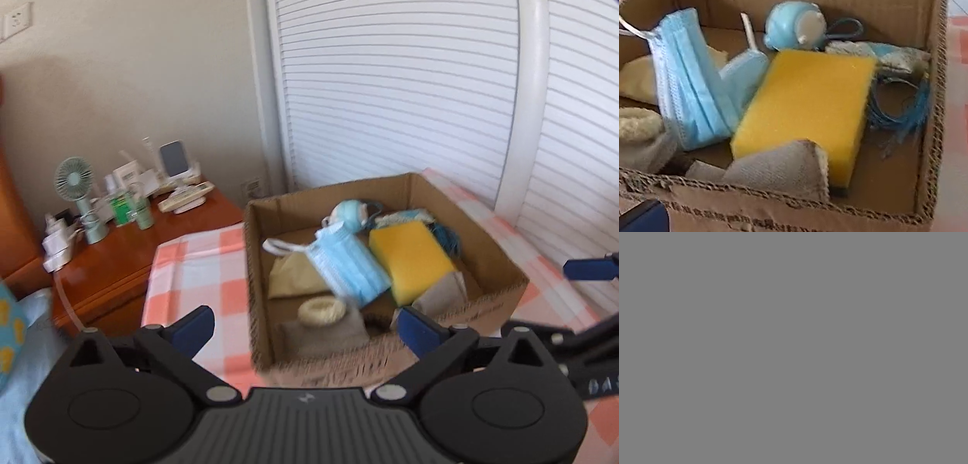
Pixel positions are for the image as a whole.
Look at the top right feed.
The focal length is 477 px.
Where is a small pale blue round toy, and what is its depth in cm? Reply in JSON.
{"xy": [795, 25], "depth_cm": 36.1}
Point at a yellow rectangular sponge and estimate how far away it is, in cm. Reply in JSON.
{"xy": [804, 107], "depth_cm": 28.3}
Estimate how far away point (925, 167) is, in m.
0.217
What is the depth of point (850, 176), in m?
0.262
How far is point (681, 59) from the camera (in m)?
0.276
